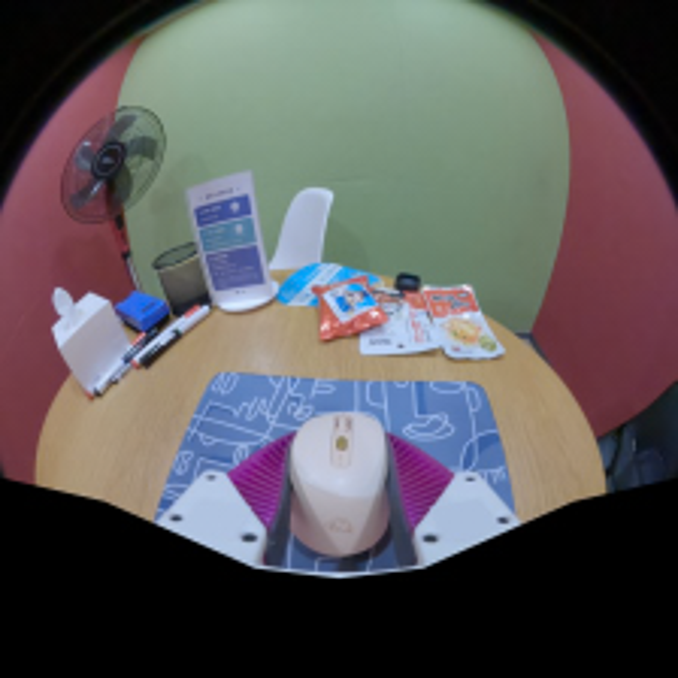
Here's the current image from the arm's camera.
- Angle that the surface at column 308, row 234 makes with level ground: 68°
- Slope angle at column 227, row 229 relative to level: 84°
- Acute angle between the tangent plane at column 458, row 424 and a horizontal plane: 0°
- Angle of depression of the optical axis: 40°
